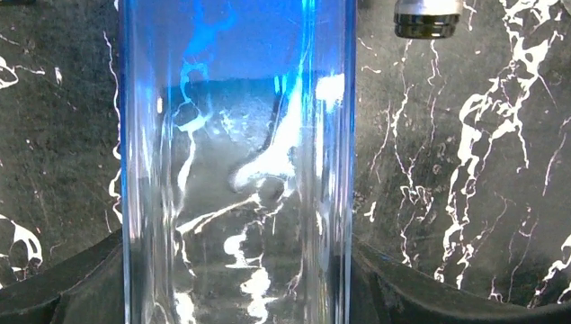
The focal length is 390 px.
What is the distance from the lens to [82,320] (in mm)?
75

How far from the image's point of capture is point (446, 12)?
0.594ft

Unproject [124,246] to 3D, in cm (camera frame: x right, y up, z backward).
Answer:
(-4.3, -2.3, -10.0)

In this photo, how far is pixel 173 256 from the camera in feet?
0.32

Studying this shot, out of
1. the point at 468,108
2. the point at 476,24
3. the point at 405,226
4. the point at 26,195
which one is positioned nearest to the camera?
the point at 26,195

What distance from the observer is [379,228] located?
0.973 ft

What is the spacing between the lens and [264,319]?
0.10 m

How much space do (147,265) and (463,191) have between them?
10.80 inches

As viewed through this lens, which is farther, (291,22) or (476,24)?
(476,24)

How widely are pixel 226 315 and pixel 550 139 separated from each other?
1.038 feet

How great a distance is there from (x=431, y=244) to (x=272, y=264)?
25.6cm

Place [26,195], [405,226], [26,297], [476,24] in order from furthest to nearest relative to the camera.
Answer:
[405,226] > [476,24] > [26,195] > [26,297]

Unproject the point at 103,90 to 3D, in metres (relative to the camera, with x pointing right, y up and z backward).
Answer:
(-0.095, 0.038, -0.196)

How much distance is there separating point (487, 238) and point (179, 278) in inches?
12.42

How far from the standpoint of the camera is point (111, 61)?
0.631ft

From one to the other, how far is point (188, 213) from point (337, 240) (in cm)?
4.0

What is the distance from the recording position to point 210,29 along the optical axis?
99 millimetres

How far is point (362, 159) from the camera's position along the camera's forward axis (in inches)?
10.54

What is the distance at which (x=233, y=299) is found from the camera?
0.318ft

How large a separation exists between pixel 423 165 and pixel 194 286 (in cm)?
22.7

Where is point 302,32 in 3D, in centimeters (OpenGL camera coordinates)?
(0.4, 3.3, -10.3)

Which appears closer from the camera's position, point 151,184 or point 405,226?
point 151,184

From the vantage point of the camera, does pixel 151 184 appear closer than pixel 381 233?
Yes
